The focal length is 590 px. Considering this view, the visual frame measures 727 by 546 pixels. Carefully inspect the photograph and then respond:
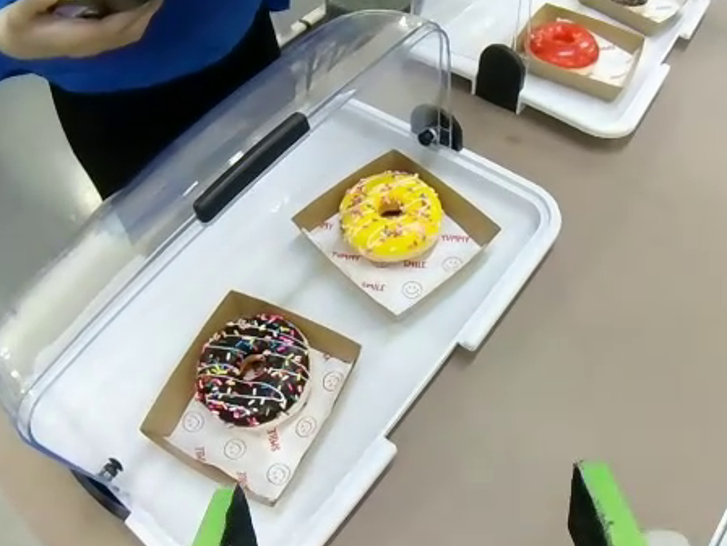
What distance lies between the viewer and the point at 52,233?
1.835 metres

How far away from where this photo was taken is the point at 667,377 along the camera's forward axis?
452 mm

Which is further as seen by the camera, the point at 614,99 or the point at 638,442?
the point at 614,99

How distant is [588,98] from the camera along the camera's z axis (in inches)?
24.58

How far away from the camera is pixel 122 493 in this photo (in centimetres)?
40.9

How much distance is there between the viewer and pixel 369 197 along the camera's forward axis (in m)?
0.531

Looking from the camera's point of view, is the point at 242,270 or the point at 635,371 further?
the point at 242,270

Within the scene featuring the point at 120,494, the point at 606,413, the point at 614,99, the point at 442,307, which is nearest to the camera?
the point at 120,494

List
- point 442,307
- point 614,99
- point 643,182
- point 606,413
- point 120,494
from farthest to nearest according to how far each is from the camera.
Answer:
point 614,99
point 643,182
point 442,307
point 606,413
point 120,494

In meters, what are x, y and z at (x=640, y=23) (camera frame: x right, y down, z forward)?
(0.373, -0.347, 0.693)

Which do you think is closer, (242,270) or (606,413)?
(606,413)

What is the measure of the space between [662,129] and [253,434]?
55.0 centimetres

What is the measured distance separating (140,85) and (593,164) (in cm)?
56.5

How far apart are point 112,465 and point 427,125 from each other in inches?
16.09

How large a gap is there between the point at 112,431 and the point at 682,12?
90.3 cm

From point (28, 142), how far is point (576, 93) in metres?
2.220

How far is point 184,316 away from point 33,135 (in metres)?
2.105

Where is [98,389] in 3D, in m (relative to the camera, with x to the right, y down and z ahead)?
(-0.239, 0.101, 0.484)

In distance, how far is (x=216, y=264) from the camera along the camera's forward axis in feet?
1.780

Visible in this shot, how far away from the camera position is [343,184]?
544 millimetres

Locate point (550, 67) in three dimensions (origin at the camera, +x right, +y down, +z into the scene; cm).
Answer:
(21.4, -24.0, 63.0)

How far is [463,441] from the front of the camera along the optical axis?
44.1 cm

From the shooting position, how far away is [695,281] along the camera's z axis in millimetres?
499
